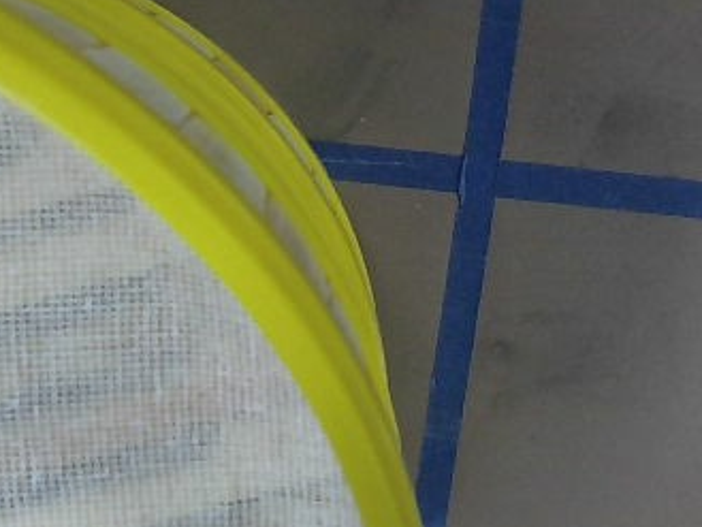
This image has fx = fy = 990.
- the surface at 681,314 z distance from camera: 27.1 centimeters
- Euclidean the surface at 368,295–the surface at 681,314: 8.8 centimeters
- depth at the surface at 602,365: 27.4 centimeters
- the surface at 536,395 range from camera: 27.6 centimeters
